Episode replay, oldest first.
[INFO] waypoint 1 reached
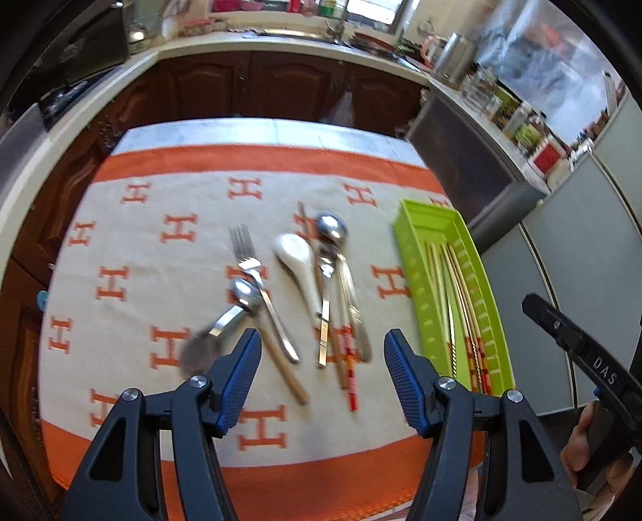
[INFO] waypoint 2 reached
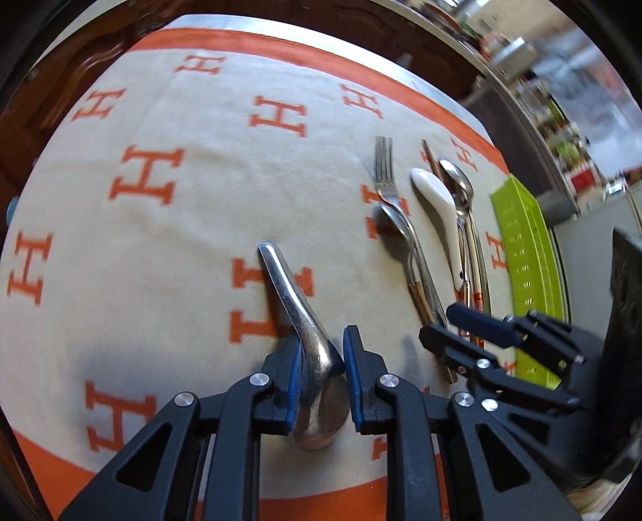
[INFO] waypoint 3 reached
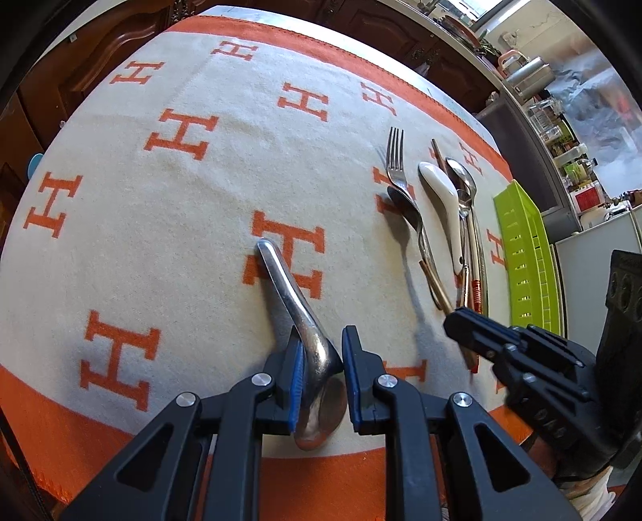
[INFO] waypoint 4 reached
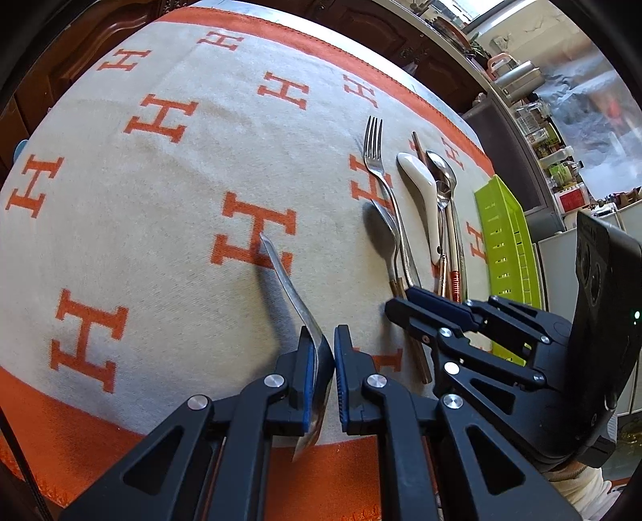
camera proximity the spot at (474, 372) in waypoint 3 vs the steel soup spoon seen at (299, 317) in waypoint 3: the steel soup spoon seen at (299, 317) in waypoint 3
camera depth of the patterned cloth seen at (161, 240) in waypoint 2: 0.113 m
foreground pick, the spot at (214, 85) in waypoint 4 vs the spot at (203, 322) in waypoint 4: the spot at (203, 322) in waypoint 4
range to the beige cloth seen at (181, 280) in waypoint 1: 0.244 m
